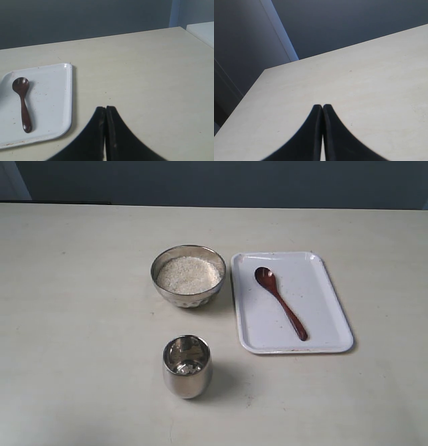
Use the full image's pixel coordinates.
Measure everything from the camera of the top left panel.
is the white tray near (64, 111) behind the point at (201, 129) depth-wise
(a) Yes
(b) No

a

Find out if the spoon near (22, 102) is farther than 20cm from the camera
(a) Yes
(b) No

a

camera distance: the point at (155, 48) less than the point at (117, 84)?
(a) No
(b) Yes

a

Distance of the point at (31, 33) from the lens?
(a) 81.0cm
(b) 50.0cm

a

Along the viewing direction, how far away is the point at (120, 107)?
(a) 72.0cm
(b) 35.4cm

b

